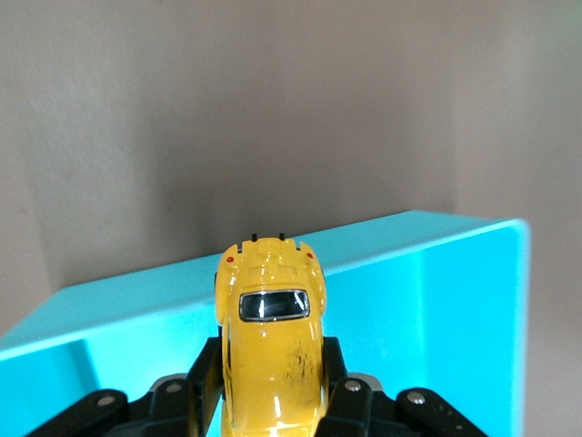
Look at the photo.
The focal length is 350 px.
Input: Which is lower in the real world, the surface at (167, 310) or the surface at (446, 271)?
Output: surface at (446, 271)
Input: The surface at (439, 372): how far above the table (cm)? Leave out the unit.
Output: 1.9
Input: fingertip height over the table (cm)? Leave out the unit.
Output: 12.2
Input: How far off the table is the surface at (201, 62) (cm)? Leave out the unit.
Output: 0.0
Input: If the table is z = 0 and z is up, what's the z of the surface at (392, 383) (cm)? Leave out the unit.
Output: 0.0
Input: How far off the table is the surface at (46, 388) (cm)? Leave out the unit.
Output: 4.5
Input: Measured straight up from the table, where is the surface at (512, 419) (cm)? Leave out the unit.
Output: 9.3
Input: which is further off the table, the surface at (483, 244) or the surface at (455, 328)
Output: surface at (483, 244)
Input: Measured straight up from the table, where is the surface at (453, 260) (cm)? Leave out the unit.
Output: 3.7
